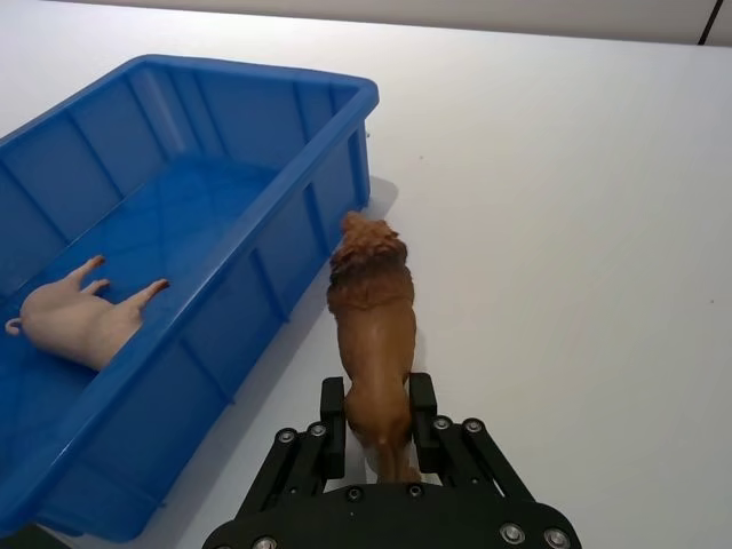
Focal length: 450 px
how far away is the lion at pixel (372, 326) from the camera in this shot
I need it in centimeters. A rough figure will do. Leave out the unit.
16

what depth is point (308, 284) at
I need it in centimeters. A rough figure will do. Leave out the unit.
24

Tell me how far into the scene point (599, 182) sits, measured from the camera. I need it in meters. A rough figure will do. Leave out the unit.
0.28

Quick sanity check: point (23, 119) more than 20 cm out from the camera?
Yes

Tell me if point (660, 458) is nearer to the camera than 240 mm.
Yes

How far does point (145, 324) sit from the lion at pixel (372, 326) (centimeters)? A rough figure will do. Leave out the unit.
8

